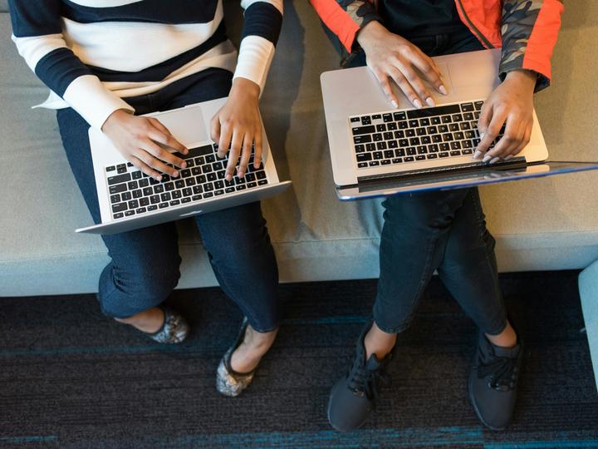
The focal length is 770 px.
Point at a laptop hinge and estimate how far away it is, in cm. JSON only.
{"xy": [447, 170], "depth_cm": 132.6}
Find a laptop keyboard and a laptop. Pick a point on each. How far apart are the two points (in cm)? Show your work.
Laptop keyboard: pixel (178, 189), depth ≈ 134.6 cm
Laptop: pixel (179, 191), depth ≈ 134.5 cm
Gap across the image ≈ 0.5 cm
Depth gap = 134.6 - 134.5 = 0.1 cm
Total distance = sqrt(gap across the image^2 + depth gap^2) = sqrt(0.5^2 + 0.1^2) = 0.5 cm
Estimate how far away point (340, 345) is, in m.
1.755
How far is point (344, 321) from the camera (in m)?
1.780
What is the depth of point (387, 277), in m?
1.476
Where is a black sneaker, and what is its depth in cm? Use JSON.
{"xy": [356, 389], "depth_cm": 163.7}
